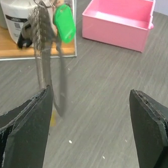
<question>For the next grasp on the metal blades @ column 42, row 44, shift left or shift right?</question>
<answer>left</answer>
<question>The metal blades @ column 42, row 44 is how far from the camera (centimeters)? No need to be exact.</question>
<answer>~21 centimeters</answer>
